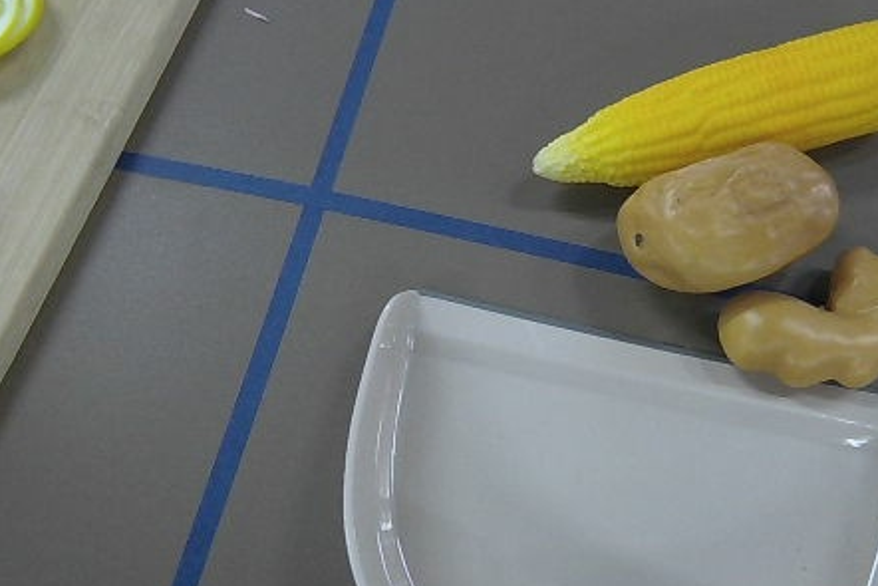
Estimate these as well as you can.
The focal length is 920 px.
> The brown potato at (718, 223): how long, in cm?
9.0 cm
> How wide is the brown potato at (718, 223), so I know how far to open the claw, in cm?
5.1 cm
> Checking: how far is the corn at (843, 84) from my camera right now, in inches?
15.8 in
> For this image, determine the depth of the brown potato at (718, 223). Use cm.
36.6 cm
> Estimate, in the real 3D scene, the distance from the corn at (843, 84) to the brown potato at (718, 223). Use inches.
3.8 in
